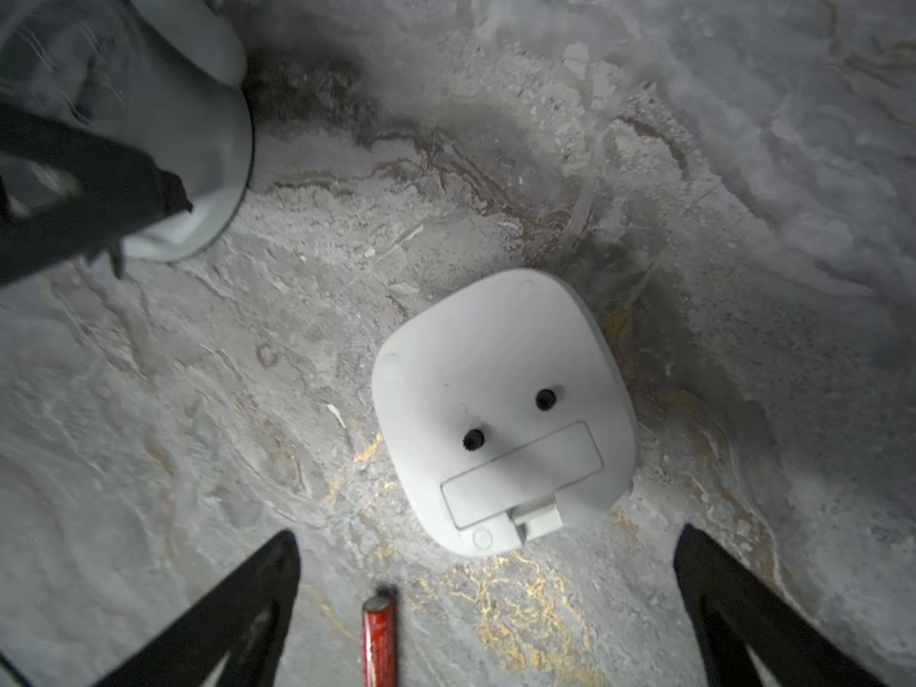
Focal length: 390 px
If you had to nudge the red battery at (379, 637) into the gripper's reach, which direction, left or right, in the camera frame would you nudge it? Answer: right
In a y-up frame laid over the photo, is the y component of the offset vector from the white alarm toward the red battery at (379, 637) negative or positive? Answer: negative
From the camera's point of view, which way should the gripper move to reach the red battery at (379, 637), right or left? Answer: left
Calling sorted(objects, key=lambda o: o.y) on pixel coordinates with y pointing down, which is first, the red battery at (379, 637) or the white alarm? Answer: the white alarm
